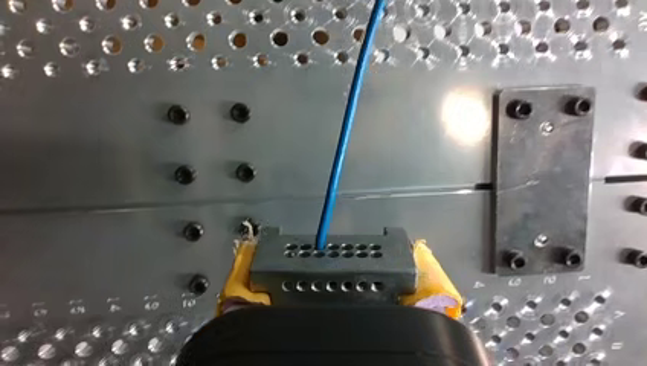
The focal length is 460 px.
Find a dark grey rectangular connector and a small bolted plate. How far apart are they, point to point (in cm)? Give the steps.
Dark grey rectangular connector: at (360, 272), depth ≈ 11.1 cm
Small bolted plate: at (542, 144), depth ≈ 23.5 cm
Gap across the image ≈ 11.1 cm
Depth gap = 23.5 − 11.1 = 12.4 cm
Straight-line distance = √(gap across the image² + depth gap²) = √(11.1² + 12.4²) = 16.6 cm
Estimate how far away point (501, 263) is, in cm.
24.9
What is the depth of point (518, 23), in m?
0.227
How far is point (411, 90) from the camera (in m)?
0.232
